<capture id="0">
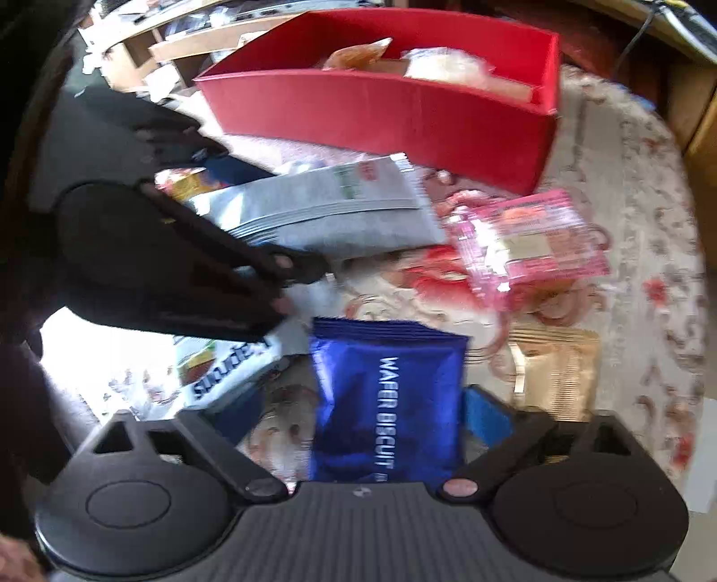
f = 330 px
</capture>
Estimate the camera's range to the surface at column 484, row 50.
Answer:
23.7 centimetres.
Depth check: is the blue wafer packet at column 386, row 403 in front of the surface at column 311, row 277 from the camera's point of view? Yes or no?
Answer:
Yes.
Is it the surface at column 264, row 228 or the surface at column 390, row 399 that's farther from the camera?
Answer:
The surface at column 264, row 228.
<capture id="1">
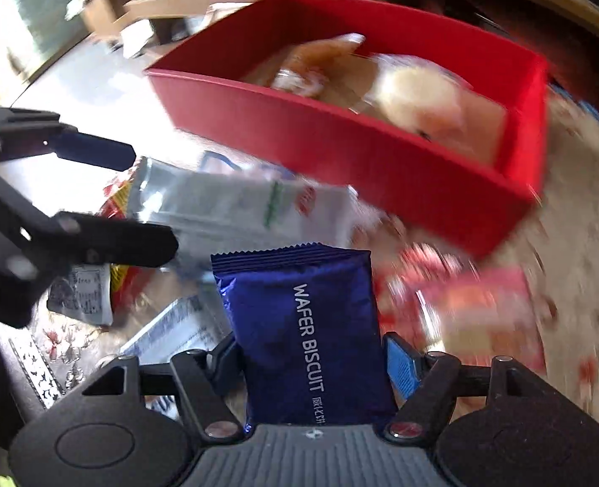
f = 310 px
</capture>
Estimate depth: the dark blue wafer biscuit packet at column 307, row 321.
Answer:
11.9 centimetres.
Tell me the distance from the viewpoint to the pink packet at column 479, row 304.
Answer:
13.3 centimetres.
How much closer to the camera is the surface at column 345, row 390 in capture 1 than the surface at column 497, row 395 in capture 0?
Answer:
3.3 centimetres.
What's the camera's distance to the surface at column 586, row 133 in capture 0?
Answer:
20.9 centimetres.
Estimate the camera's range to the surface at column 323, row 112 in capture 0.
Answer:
20.2 centimetres.
